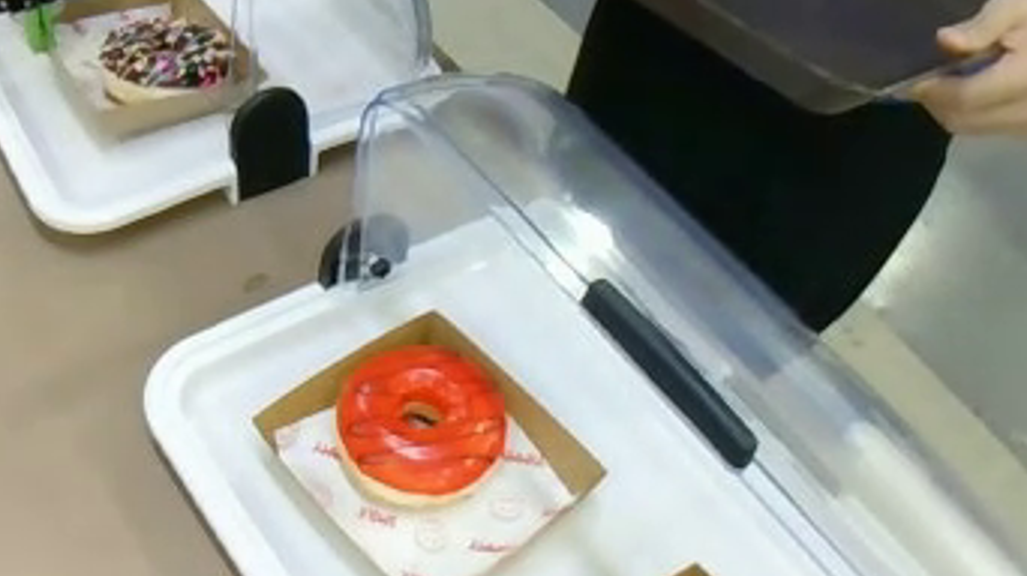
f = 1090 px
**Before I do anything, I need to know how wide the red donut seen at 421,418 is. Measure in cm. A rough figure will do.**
9 cm

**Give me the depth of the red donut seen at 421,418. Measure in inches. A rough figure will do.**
22 in

